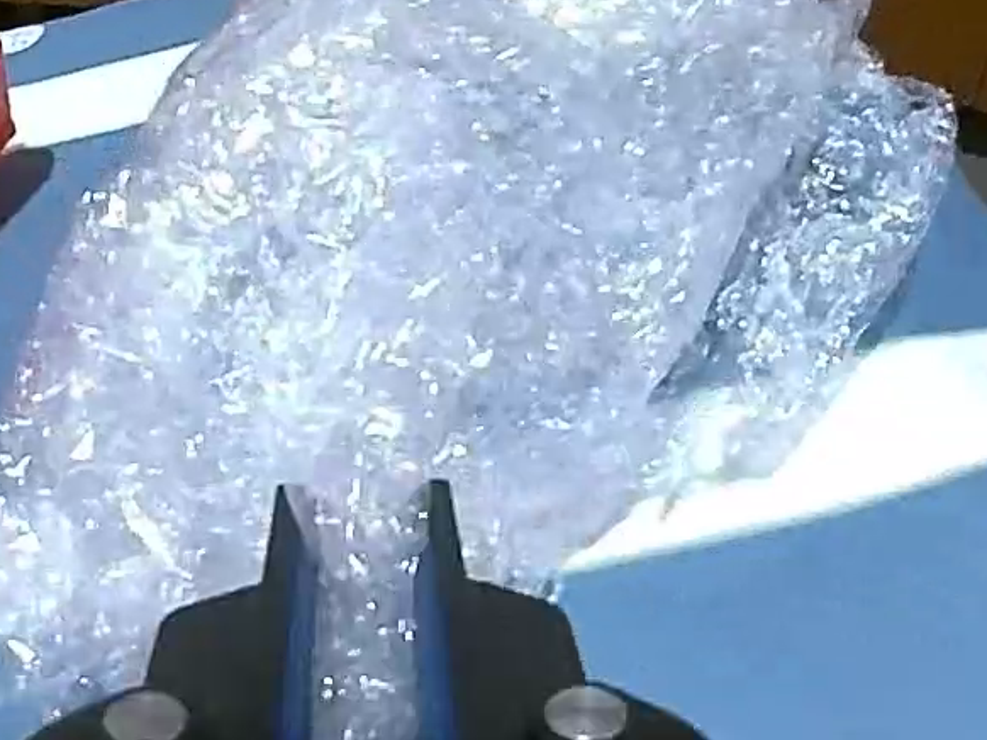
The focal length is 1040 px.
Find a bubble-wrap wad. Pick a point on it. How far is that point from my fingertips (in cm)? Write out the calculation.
Where the fingertips would meet: pixel (370, 549), depth ≈ 12.9 cm
Bubble-wrap wad: pixel (533, 192), depth ≈ 14.9 cm
Forward = object depth - fingertip depth = 14.9 - 12.9 = 2.0 cm
Right of the fingertips ≈ 2.4 cm
Down from the fingertips ≈ -4.7 cm
Straight-line distance = √(forward² + right² + down²) = √(2.0² + 2.4² + (-4.7)²) = 5.6 cm
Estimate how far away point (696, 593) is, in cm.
15.1
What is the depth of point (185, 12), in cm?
28.8
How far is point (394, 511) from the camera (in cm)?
12.2
